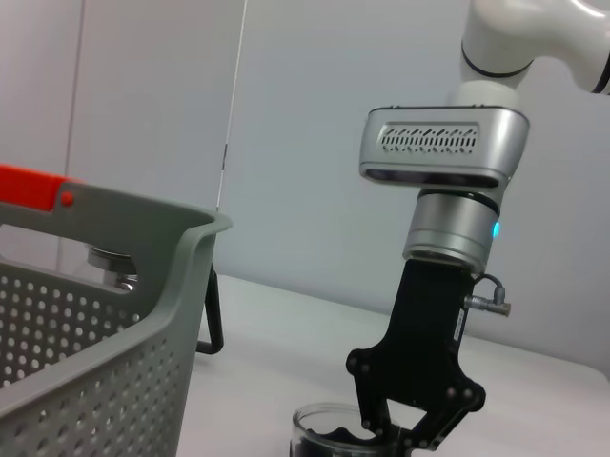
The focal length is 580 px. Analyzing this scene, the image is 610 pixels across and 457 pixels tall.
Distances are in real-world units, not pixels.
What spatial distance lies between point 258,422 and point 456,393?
0.595 feet

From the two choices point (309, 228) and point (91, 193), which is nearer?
point (91, 193)

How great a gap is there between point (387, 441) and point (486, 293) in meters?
0.478

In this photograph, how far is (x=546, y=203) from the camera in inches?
31.43

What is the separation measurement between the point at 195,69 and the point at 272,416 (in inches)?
24.15

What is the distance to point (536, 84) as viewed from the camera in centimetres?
78.7

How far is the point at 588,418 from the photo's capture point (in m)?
0.618

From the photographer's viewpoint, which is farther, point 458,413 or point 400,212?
point 400,212

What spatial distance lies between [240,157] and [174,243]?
1.962 feet

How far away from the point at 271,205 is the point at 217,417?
18.83 inches

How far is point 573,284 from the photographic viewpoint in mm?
799

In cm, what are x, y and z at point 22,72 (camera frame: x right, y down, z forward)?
(-23.3, -13.5, 49.4)

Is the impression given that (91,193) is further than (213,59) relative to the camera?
No

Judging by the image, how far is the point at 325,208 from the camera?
35.19 inches

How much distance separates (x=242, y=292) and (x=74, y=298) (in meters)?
0.489

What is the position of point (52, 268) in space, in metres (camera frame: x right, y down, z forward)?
(-0.242, 0.035, 0.578)

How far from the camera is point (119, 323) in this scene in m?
0.363

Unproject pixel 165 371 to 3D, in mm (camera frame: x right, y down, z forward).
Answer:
(-64, 67, 280)

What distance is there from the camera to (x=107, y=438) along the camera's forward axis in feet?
0.772

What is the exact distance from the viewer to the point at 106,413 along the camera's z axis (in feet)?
0.756

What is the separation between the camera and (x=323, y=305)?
2.809ft

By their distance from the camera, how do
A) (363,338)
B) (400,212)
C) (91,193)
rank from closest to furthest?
(91,193) < (363,338) < (400,212)

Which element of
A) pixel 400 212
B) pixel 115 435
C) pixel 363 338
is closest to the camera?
pixel 115 435
